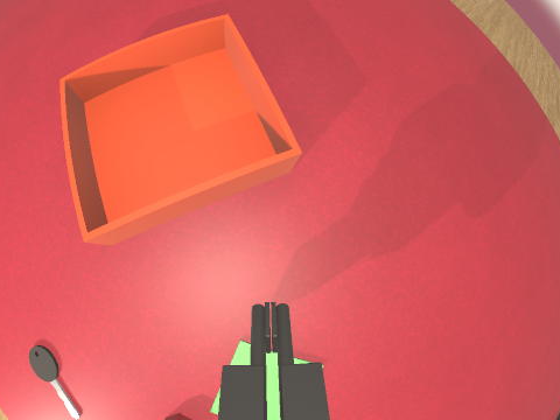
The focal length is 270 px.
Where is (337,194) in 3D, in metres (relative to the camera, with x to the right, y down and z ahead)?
(0.036, -0.010, 0.168)

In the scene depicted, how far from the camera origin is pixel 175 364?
5.28 inches

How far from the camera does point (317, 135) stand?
0.566ft

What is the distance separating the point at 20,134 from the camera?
0.137 m

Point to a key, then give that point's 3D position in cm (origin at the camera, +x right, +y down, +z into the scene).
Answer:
[50, 373], at (-15.5, 11.3, 11.2)

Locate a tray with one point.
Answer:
[169, 130]

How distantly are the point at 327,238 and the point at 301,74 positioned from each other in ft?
0.389

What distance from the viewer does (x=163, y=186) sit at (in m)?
0.148

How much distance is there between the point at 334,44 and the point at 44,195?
24.8cm

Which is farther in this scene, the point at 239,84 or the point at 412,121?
the point at 412,121

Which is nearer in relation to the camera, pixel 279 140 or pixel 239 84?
pixel 279 140

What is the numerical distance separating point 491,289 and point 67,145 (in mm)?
327

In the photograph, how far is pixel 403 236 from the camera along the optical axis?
0.171m

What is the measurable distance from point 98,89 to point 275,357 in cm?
21.1

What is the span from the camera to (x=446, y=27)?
0.231m

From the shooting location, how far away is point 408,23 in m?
0.217

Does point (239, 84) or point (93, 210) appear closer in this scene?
point (93, 210)

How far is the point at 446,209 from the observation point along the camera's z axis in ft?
0.594

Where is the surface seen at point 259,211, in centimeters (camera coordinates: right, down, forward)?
(-1.2, 0.1, 15.8)
